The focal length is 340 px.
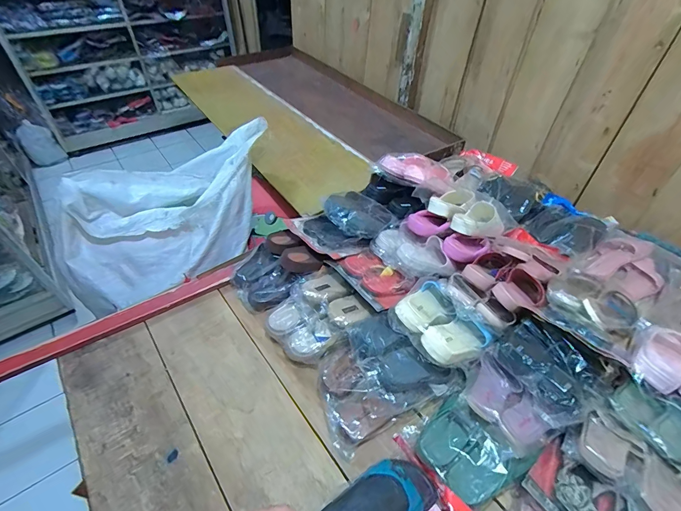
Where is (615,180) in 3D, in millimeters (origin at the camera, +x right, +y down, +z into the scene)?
(917, -251, 1145)

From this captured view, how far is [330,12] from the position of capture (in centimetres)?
200.4

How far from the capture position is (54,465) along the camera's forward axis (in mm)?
1216

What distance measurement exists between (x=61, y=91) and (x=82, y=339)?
2.19m

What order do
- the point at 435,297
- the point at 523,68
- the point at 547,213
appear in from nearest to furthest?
the point at 435,297
the point at 547,213
the point at 523,68

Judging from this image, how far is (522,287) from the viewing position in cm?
102.9

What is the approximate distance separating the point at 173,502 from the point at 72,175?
89.9cm

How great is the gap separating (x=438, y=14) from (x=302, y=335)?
1444mm

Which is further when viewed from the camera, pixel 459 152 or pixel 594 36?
pixel 459 152

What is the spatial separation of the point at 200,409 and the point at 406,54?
165.0cm

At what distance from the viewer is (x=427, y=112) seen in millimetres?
1685

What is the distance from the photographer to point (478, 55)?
137.0 cm

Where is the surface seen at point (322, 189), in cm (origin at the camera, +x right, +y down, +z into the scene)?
(-6.9, -25.7, 133.4)

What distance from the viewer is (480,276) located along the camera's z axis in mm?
832

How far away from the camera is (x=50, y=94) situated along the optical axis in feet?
7.04

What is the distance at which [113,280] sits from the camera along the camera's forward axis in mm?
1008

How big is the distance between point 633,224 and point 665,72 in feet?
1.50

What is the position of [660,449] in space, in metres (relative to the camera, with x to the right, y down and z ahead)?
(0.571, 0.345, 0.613)

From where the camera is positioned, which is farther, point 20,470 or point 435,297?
point 20,470

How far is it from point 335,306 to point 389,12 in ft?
5.39

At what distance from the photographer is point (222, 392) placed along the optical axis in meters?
0.72

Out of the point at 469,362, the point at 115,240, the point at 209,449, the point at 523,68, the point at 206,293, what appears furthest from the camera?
the point at 523,68

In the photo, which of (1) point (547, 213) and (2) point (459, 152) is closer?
(1) point (547, 213)
